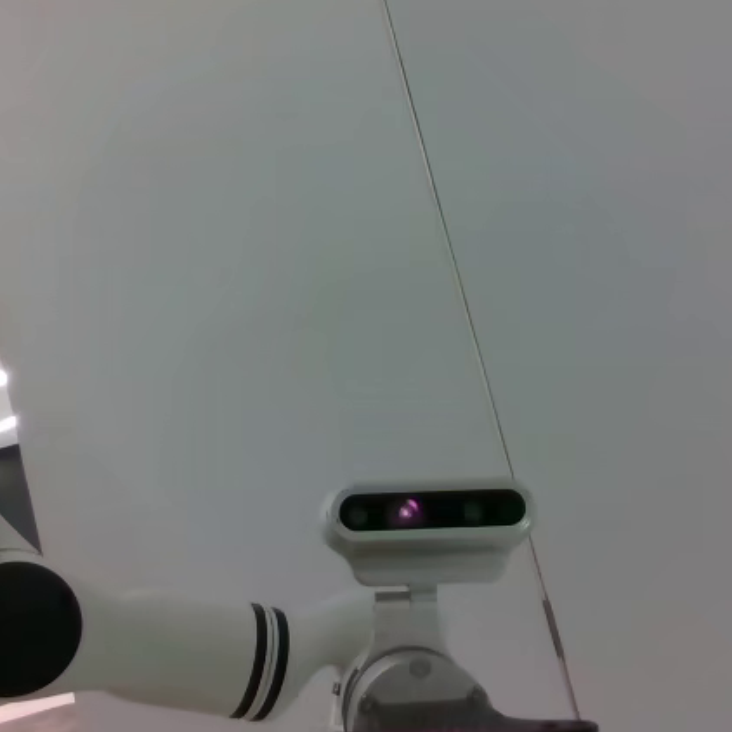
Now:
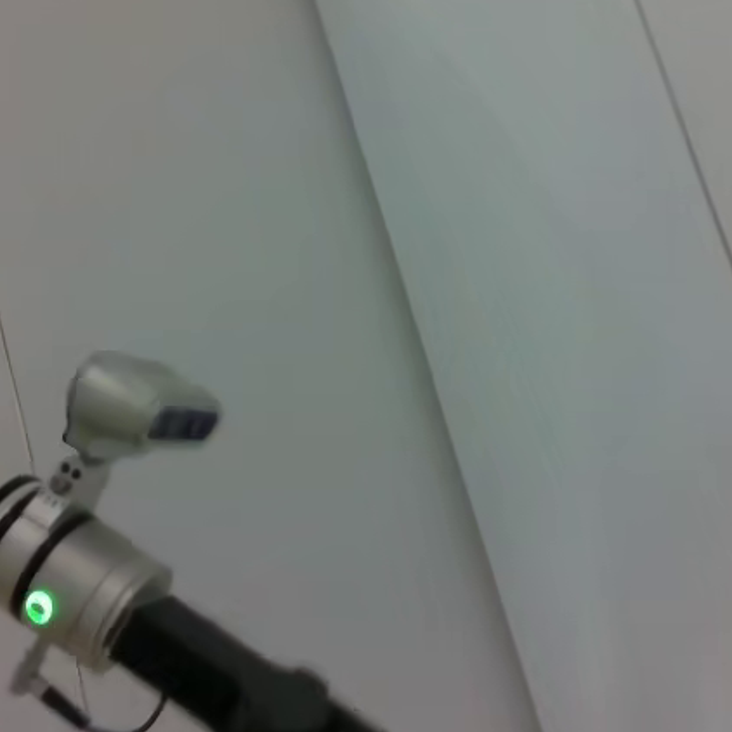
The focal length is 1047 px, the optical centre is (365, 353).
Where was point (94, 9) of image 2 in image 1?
out of view
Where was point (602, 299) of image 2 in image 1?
out of view
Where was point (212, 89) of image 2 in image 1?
out of view
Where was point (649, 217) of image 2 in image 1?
out of view
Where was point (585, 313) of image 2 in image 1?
out of view
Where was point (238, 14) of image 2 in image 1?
out of view
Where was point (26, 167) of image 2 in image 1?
[451, 3]
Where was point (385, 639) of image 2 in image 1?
out of view
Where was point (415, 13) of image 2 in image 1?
out of view
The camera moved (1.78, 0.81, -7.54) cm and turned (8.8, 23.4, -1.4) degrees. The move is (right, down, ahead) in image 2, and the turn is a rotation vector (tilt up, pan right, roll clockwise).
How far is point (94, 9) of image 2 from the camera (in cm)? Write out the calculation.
In image 1: out of view, so can't triangulate
Estimated depth: about 99.8 cm
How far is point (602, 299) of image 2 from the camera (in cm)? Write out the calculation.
In image 1: out of view, so can't triangulate
Estimated depth: about 85.7 cm
